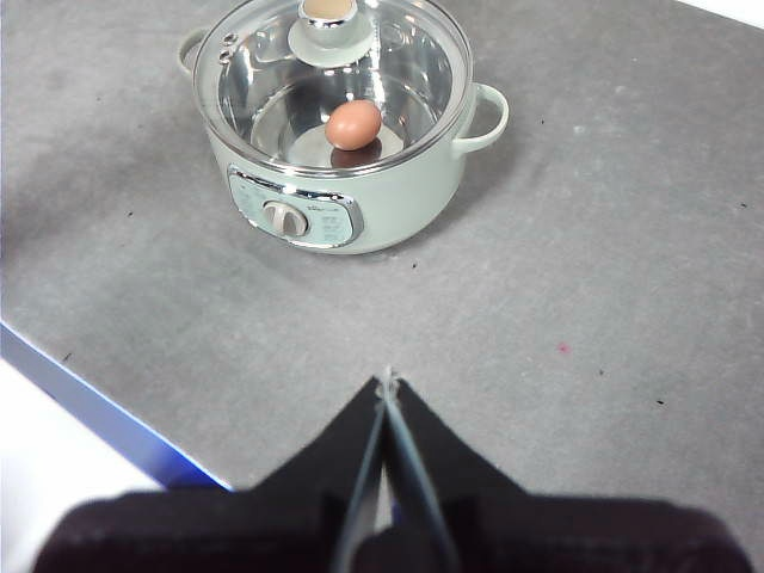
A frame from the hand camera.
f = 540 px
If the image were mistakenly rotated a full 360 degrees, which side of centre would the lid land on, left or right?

left

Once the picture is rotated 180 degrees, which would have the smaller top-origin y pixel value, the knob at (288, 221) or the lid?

the knob

